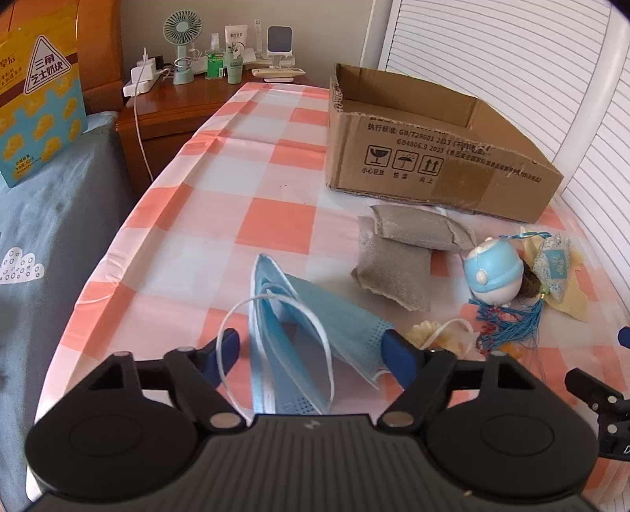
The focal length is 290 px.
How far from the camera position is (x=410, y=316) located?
0.606ft

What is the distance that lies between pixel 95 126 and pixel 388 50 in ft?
3.11

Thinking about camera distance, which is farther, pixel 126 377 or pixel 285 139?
pixel 285 139

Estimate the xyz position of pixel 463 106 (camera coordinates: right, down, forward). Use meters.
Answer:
(0.256, -0.266, 0.394)

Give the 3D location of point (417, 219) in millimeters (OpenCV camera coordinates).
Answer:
(78, -33, 206)

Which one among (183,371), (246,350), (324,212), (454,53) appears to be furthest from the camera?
(454,53)

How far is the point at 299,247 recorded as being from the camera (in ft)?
0.71

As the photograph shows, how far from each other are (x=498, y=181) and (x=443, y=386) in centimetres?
24.3

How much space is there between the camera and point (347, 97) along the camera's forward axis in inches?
15.95

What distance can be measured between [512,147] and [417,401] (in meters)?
0.40

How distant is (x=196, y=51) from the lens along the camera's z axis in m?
0.58

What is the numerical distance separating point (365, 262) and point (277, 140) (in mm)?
206

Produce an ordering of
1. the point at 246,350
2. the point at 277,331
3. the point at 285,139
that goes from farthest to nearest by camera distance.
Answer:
1. the point at 285,139
2. the point at 246,350
3. the point at 277,331

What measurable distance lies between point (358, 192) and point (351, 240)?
5.8 cm

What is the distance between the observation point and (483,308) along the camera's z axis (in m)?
0.18

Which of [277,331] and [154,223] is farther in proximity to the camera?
[154,223]

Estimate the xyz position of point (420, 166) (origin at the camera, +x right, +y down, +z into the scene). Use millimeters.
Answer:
(94, -85, 232)

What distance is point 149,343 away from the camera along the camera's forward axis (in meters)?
0.15

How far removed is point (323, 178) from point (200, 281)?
15.6 centimetres

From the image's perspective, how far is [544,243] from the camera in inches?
8.42

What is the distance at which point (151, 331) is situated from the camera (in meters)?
0.16

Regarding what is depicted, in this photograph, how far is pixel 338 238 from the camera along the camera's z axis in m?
0.23

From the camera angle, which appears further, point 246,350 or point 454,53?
point 454,53
